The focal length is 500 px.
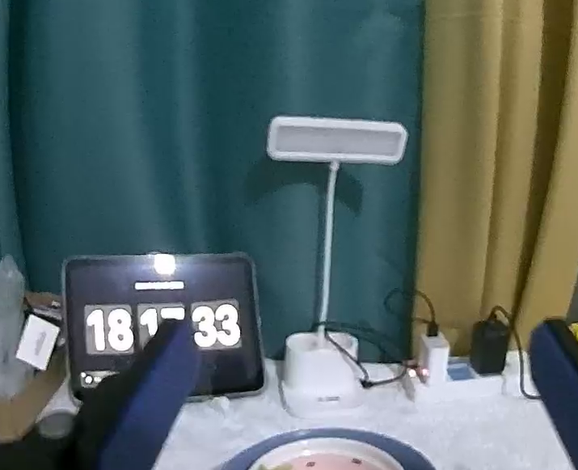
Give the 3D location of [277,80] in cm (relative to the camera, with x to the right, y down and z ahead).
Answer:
(-1.6, -18.3, 57.5)

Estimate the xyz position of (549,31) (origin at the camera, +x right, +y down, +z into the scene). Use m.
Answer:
(0.333, -0.262, 0.541)

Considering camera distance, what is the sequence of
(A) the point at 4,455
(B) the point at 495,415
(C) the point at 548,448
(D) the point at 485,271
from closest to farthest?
(A) the point at 4,455
(C) the point at 548,448
(B) the point at 495,415
(D) the point at 485,271

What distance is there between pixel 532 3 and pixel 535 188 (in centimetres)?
25.0

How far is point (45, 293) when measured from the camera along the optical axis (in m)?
0.69

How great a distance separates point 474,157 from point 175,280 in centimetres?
39.8

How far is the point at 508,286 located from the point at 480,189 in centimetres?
17.1

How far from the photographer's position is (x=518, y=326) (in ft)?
2.14

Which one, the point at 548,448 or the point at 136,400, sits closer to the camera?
the point at 136,400

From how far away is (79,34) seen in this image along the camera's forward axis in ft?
1.81

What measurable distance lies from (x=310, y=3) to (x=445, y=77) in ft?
0.62

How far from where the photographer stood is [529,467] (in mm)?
459

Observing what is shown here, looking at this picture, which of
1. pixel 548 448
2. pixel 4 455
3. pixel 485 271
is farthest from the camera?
pixel 485 271

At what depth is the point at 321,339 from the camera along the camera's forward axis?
2.066 feet

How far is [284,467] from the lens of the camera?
1.237 ft

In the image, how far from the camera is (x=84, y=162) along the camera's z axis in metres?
0.61

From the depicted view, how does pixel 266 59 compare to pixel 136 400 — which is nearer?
pixel 136 400

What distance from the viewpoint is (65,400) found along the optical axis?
0.56 m

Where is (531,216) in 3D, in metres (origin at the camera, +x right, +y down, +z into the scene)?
(0.329, -0.022, 0.620)

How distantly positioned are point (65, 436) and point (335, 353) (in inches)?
21.84

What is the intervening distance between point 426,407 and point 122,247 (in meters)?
0.45

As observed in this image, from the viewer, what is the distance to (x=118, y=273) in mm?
594

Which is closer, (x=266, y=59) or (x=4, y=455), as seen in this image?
(x=4, y=455)
